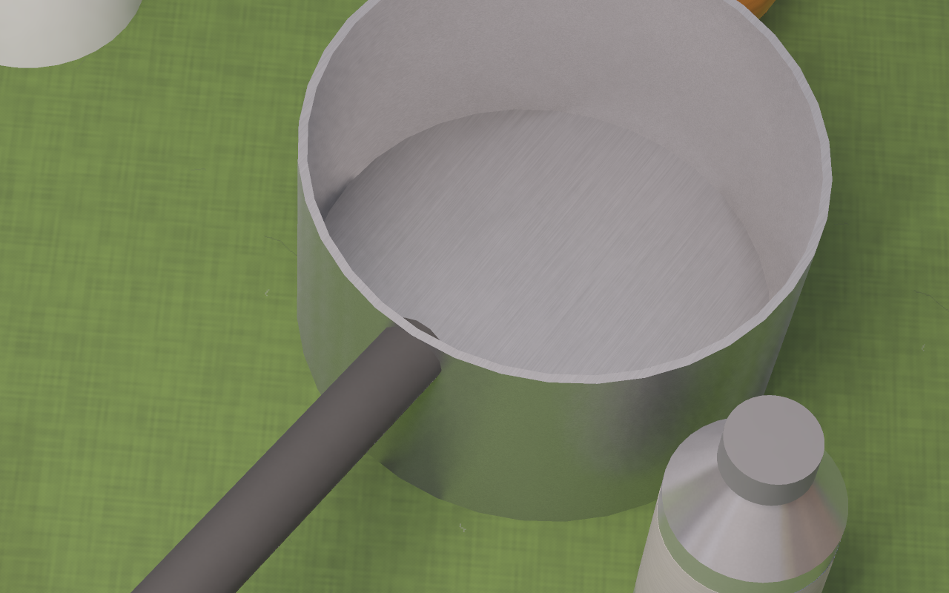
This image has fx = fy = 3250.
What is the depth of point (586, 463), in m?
1.032
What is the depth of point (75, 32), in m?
1.135
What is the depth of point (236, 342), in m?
1.094
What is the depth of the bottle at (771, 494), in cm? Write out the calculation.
Real size ≈ 5.7 cm
Edge pixels: (658, 494), (847, 494)
Apparent size = 847 - 658 = 189 px
Depth = focal length * real size / apparent size = 3250 * 5.7 / 189 = 98.0 cm
